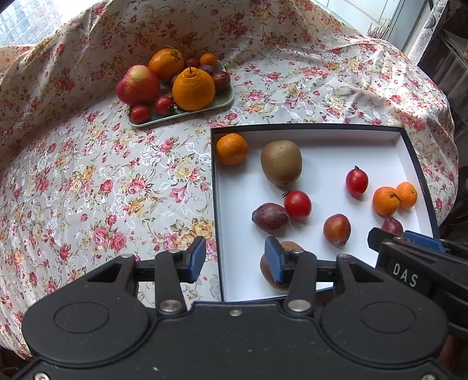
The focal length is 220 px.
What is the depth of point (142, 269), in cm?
9.1
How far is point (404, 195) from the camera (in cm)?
25.5
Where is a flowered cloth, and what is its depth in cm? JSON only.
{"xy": [102, 181], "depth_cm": 29.6}
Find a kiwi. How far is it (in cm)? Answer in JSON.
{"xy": [281, 162], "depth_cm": 25.5}
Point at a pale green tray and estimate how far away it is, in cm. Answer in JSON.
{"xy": [225, 101], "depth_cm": 34.9}
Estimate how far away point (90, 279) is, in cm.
6.7
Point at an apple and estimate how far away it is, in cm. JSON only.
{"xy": [137, 85], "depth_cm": 29.3}
